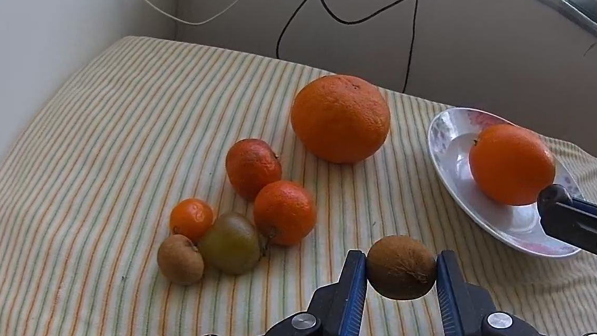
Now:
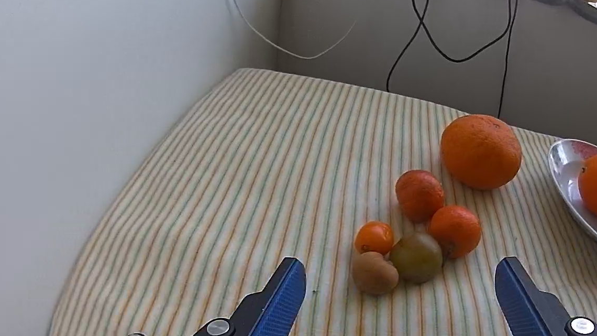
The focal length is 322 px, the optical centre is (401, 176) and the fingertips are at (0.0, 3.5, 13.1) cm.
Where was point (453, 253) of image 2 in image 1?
[277, 240]
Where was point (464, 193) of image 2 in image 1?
[317, 168]
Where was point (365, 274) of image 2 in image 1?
[164, 261]
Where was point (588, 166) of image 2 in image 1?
[481, 138]
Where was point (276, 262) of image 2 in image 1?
[95, 244]
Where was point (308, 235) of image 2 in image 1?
[130, 213]
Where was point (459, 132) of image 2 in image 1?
[308, 95]
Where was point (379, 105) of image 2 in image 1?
[247, 68]
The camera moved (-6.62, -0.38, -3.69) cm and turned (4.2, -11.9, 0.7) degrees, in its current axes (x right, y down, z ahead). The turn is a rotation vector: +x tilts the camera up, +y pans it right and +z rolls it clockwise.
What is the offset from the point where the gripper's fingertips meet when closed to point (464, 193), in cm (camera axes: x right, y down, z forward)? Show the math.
Same point in image 1: (317, 168)
Lens distortion: small
With the camera's turn undone = (317, 168) rotated by (-4.2, 11.9, -0.7) degrees = (386, 192)
Disparity in x = 386 - 464 = -78 px
Pixels from centre = 386 - 401 = -15 px
Depth = (focal length * move right - pixels from centre * move ahead) / disparity = (322 * (-6.62) - (-15) * (-3.69)) / (-78) = (-2131.64 - 55.35) / (-78) = -2186.99 / (-78) = 28.0 cm
Right of the camera = (x - centre x) * depth / focal length = (464 - 401) * 28.0 / 322 = 5.5 cm
Down from the camera = (y - centre y) * depth / focal length = (193 - 176) * 28.0 / 322 = 1.5 cm
From the fingertips = (right, down, depth) - fingertips = (5.5, 1.5, 28.0) - (0.0, 3.5, 13.1) = (5.5, -2.0, 14.9) cm
Between the fingers? no
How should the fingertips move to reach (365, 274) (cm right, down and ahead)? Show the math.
Same point in image 1: (164, 261)
Lens distortion: too large to triangulate
Estimated depth: about 17.6 cm
Right of the camera = (x - centre x) * depth / focal length = (365 - 401) * 17.6 / 322 = -2.0 cm
Down from the camera = (y - centre y) * depth / focal length = (274 - 176) * 17.6 / 322 = 5.4 cm
From the fingertips = (right, down, depth) - fingertips = (-2.0, 5.4, 17.6) - (0.0, 3.5, 13.1) = (-2.0, 1.9, 4.5) cm
Between the fingers? no
